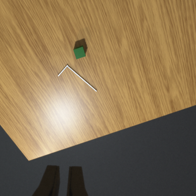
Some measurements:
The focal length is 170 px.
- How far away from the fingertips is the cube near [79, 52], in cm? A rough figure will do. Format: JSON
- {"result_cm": 23}
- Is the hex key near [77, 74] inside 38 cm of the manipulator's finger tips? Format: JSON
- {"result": true}
